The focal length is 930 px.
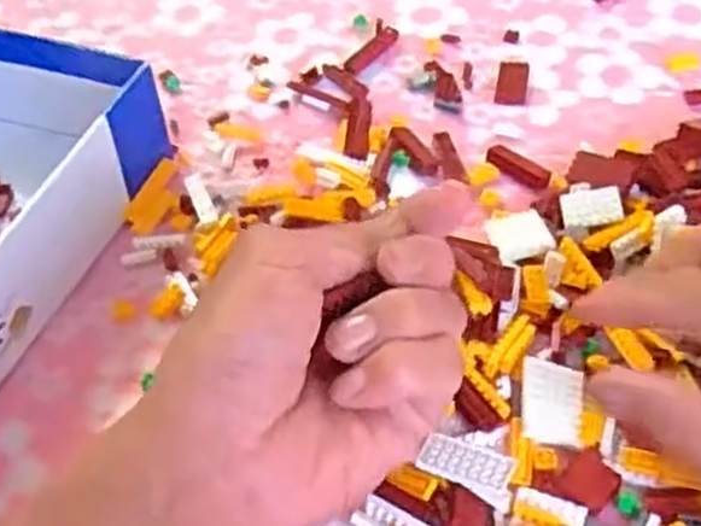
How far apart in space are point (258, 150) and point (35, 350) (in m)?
0.154

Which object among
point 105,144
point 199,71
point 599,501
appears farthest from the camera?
point 199,71

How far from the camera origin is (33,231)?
1.211 ft

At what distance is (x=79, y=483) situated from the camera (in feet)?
0.822

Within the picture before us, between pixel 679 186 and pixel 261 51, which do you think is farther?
pixel 261 51

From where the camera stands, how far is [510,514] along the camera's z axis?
320 millimetres

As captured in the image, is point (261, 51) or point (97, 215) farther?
point (261, 51)

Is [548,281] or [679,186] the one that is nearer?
[548,281]

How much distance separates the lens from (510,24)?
538 millimetres

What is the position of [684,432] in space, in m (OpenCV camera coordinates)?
(0.102, 0.052, 0.285)

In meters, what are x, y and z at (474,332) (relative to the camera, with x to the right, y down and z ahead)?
(0.049, 0.027, 0.364)

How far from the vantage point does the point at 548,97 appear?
488 millimetres

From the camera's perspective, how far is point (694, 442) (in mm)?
283

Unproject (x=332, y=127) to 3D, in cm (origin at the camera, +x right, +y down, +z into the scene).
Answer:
(-0.9, -7.0, 47.6)

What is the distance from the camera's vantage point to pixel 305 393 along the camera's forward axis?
0.936 feet

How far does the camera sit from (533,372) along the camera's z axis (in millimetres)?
353

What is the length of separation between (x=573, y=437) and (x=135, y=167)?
234 mm

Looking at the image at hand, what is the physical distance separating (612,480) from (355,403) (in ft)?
0.327

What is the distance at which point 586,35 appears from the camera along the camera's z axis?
52.2 centimetres

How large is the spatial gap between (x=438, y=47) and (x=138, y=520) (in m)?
0.351

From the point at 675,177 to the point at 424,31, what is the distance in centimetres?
18.5

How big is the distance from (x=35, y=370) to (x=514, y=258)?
0.203 meters

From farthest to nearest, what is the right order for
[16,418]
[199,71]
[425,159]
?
1. [199,71]
2. [425,159]
3. [16,418]
